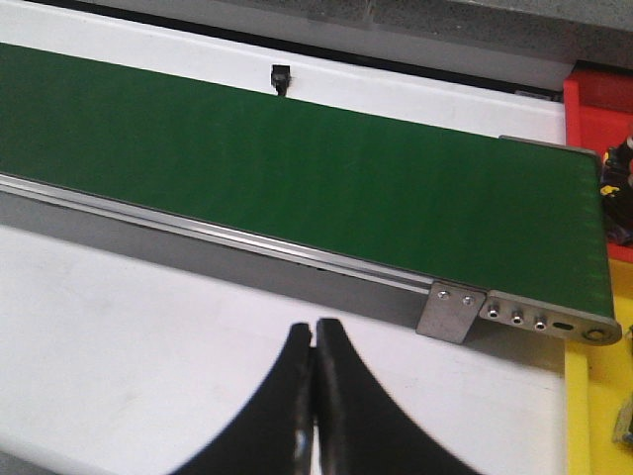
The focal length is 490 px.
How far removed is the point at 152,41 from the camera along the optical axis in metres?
0.603

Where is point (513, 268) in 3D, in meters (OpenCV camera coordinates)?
(0.130, 0.028, 0.318)

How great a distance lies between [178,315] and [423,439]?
32.7cm

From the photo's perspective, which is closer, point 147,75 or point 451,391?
point 451,391

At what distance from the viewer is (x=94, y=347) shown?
1.162ft

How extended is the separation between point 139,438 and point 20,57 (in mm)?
365

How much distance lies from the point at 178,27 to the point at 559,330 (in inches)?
21.82

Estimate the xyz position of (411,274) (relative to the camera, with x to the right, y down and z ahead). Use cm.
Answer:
(6.4, 3.1, 31.6)

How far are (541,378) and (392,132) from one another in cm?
21.4

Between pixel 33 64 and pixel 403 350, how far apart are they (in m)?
0.414

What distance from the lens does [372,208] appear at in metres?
0.348

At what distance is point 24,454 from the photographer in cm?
30.8

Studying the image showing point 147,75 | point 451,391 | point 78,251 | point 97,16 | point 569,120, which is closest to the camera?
point 451,391

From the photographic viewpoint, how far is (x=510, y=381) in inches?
13.47

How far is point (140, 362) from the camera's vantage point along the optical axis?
1.140ft

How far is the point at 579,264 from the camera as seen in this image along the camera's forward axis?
1.054 feet

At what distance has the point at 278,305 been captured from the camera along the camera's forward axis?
0.377 metres

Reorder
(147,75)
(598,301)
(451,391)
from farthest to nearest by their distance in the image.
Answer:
(147,75)
(451,391)
(598,301)

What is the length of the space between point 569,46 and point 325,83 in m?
0.250

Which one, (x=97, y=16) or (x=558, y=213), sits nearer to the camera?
(x=558, y=213)

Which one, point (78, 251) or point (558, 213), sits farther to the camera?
point (78, 251)

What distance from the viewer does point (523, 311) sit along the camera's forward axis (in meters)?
0.304

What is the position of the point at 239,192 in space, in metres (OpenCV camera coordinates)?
(-0.054, -0.025, 0.355)
